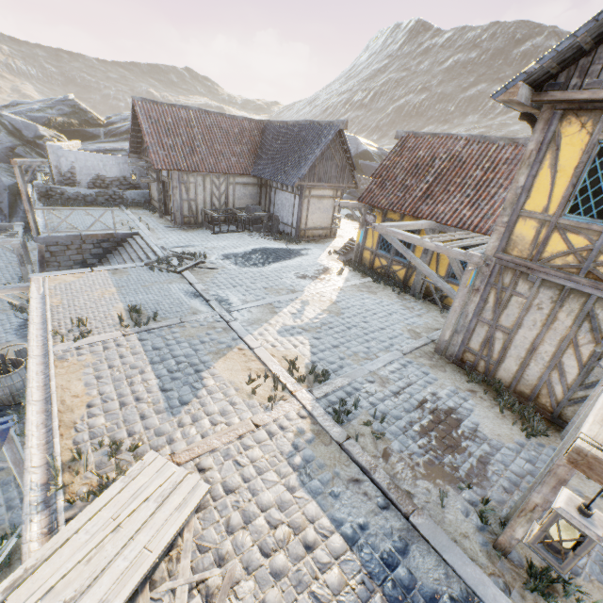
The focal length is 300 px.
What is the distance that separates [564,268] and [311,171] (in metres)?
12.5

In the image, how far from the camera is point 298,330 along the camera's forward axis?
867 centimetres

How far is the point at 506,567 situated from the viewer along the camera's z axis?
4008mm

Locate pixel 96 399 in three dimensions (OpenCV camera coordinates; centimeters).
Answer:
(-387, 184, 569)

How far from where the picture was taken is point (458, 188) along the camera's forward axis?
423 inches

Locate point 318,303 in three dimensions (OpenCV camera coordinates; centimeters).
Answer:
(60, 8, 1034)

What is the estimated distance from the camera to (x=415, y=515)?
441 centimetres

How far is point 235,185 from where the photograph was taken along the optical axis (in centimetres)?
1775

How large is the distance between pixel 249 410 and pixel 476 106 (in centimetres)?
10071

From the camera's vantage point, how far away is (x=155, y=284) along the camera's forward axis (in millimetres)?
10305

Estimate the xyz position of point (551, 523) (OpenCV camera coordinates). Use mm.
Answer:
(1938, 1719, 2336)

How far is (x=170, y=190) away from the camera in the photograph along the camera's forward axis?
16.4m

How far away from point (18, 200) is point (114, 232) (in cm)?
1411

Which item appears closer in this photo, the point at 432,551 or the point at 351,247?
the point at 432,551

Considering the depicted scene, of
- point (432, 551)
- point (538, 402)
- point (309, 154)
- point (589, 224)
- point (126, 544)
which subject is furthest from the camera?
point (309, 154)

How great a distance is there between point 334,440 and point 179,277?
8220 mm

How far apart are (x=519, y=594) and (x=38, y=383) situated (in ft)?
27.3

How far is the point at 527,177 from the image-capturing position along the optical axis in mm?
6043

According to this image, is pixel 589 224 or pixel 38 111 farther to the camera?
pixel 38 111

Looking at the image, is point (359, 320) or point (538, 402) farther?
point (359, 320)

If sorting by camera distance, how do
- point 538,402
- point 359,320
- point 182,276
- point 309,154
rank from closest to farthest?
point 538,402 < point 359,320 < point 182,276 < point 309,154

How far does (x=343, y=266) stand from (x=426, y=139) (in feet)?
20.2

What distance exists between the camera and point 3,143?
2203 cm
